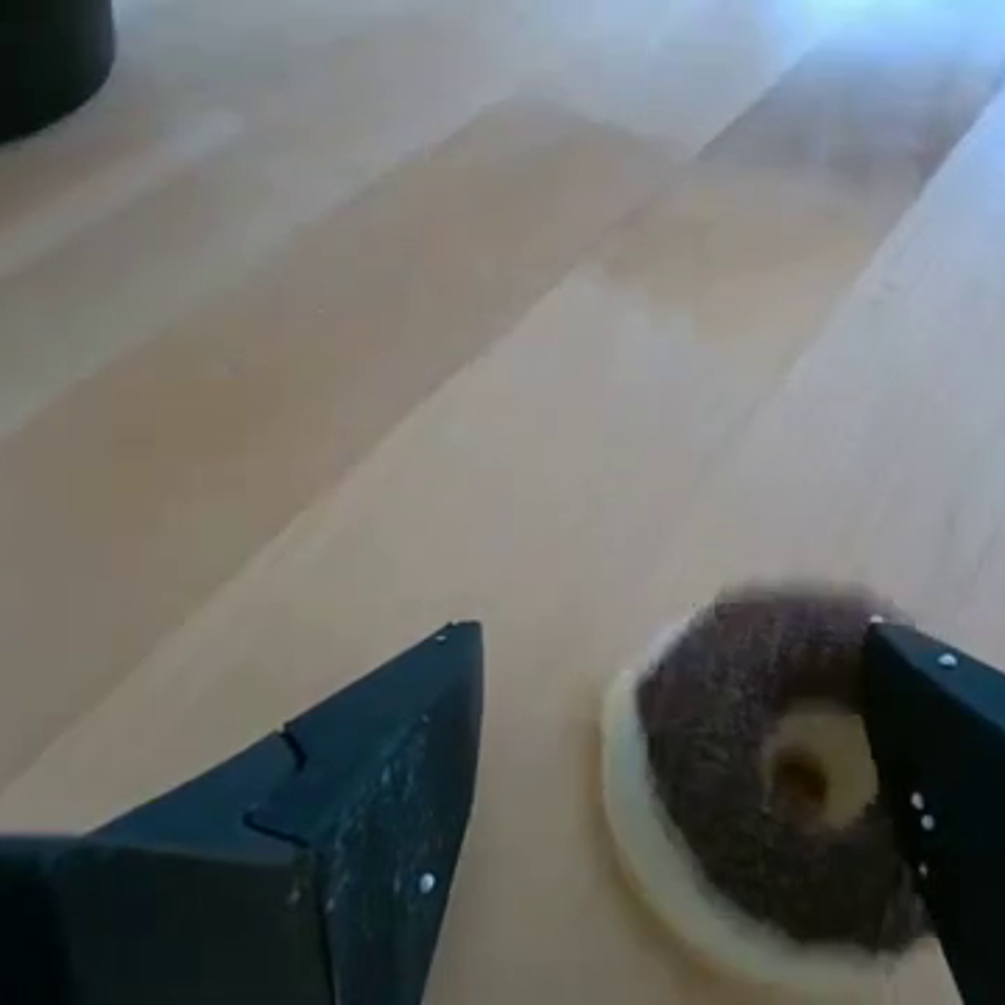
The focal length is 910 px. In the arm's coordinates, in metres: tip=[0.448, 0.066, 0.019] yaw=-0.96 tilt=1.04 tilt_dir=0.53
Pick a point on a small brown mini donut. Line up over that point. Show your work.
Small brown mini donut: at (746, 819)
Where the gripper would land: (618, 744)
Error right in the picture ≈ 0.012 m
Error up in the picture ≈ -0.017 m
Picture right, in the arm's axes = (cos(yaw), sin(yaw)) = (cos(-0.96), sin(-0.96)) = (0.574, -0.819)
Picture up, in the arm's axes = (-sin(yaw), cos(yaw)) = (0.819, 0.574)
Move = error right × picture right + error up × picture up = 0.012 × (0.574, -0.819) + (-0.017) × (0.819, 0.574) = (-0.007, -0.020) m
Goal = tip + move = (0.448, 0.066) + (-0.007, -0.020) = (0.441, 0.046) m
Length of the move = √((-0.007)² + (-0.020)²) = 0.021 m
Lined up already (within 0.02 m)? 0.021 ≥ 0.02, so no
